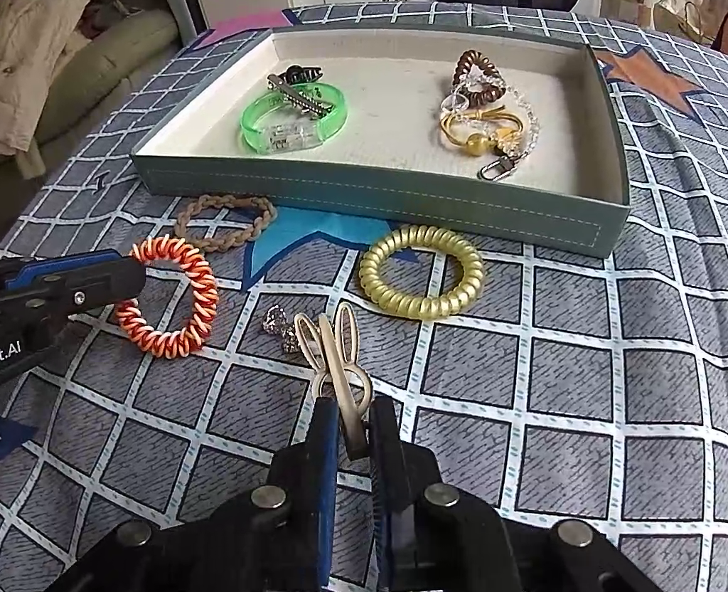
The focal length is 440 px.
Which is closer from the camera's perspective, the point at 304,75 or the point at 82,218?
the point at 82,218

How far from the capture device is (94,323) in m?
0.21

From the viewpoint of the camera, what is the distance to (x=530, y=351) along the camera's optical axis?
0.565 ft

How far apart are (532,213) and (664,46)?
406 millimetres

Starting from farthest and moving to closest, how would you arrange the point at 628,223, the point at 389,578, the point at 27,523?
1. the point at 628,223
2. the point at 27,523
3. the point at 389,578

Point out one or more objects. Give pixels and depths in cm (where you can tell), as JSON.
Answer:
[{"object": "hair tie", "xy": [173, 307]}, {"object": "beige rabbit-ear hair clip", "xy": [337, 356], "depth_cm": 13.9}]

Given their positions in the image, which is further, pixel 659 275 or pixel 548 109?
pixel 548 109

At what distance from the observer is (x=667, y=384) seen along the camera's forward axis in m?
0.15

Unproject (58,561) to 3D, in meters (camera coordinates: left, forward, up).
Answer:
(0.135, 0.132, -0.118)

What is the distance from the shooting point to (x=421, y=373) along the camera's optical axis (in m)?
0.17

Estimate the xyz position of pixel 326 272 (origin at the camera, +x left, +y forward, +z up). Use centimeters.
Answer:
(1.7, 20.4, 1.1)

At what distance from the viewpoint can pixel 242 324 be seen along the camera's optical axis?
199 millimetres

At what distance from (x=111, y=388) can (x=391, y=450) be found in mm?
157

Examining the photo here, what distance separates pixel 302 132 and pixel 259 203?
0.199 feet

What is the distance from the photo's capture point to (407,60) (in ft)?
1.12

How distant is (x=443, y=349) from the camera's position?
0.586 feet

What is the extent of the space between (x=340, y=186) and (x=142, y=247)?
101mm

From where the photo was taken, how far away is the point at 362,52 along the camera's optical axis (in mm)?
350
